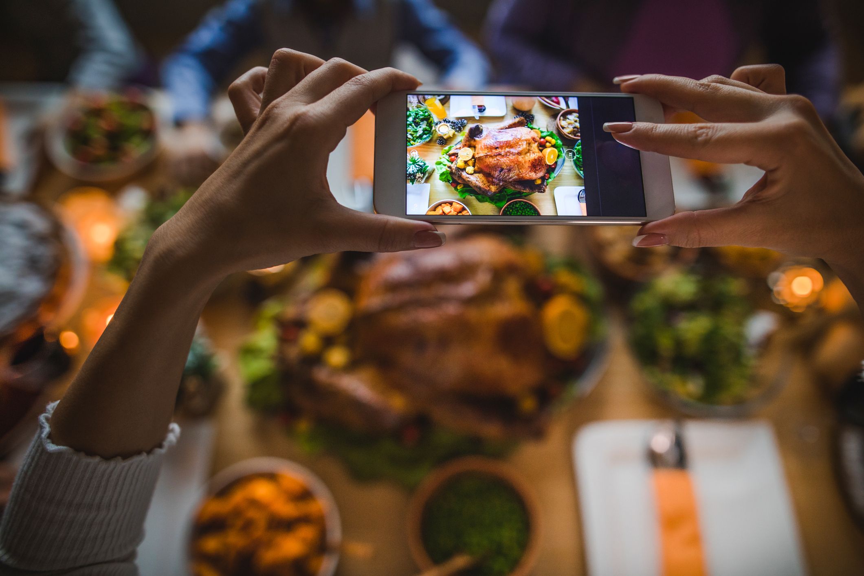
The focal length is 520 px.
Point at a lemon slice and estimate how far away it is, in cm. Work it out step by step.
Position in the image: (564, 326)
Edge pixels: (562, 293), (567, 359)
Size in the image = sqrt((567 - 562)^2 + (359 - 293)^2) = 66 px
Physical size: about 8.2 cm
Depth = focal length * physical size / size in the image = 520 * 8.2 / 66 = 64.6 cm
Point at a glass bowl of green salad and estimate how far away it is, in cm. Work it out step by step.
Position in the image: (708, 344)
Edge pixels: (637, 293), (775, 394)
Size in the image = sqrt((775 - 637)^2 + (394 - 293)^2) = 171 px
Physical size: about 21.1 cm
Depth = focal length * physical size / size in the image = 520 * 21.1 / 171 = 64.2 cm
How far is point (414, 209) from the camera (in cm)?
39.8
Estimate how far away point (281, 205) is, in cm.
35.7
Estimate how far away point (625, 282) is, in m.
0.714
